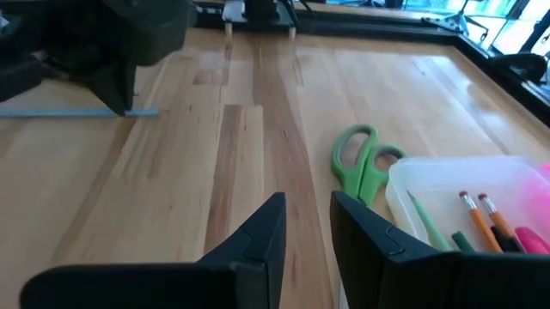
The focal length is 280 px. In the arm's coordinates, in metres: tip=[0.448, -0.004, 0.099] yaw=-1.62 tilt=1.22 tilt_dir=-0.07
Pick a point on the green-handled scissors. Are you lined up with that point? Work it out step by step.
Green-handled scissors: at (363, 178)
Spot straight below the gripper: (286, 306)
Gap right in the picture ≈ 0.068 m
Gap up in the picture ≈ 0.104 m
Picture right, in the arm's axes = (cos(yaw), sin(yaw)) = (cos(-1.62), sin(-1.62)) = (-0.049, -0.999)
Picture up, in the arm's axes = (-sin(yaw), cos(yaw)) = (0.999, -0.049)
Move = gap right × picture right + gap up × picture up = 0.068 × (-0.049, -0.999) + 0.104 × (0.999, -0.049) = (0.101, -0.073) m
Goal = tip + move = (0.448, -0.004) + (0.101, -0.073) = (0.549, -0.077) m
Distance to move = √(0.101² + (-0.073)²) = 0.125 m
Lined up (within 0.02 m)? 0.125 ≥ 0.02, so no
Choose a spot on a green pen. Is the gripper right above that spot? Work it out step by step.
Green pen: at (436, 236)
Spot straight below the gripper: (286, 306)
Gap right in the picture ≈ 0.115 m
Gap up in the picture ≈ 0.052 m
Picture right, in the arm's axes = (cos(yaw), sin(yaw)) = (cos(-1.62), sin(-1.62)) = (-0.049, -0.999)
Picture up, in the arm's axes = (-sin(yaw), cos(yaw)) = (0.999, -0.049)
Move = gap right × picture right + gap up × picture up = 0.115 × (-0.049, -0.999) + 0.052 × (0.999, -0.049) = (0.046, -0.117) m
Goal = tip + move = (0.448, -0.004) + (0.046, -0.117) = (0.494, -0.121) m
Distance to move = √(0.046² + (-0.117)²) = 0.126 m
Lined up (within 0.02 m)? 0.126 ≥ 0.02, so no
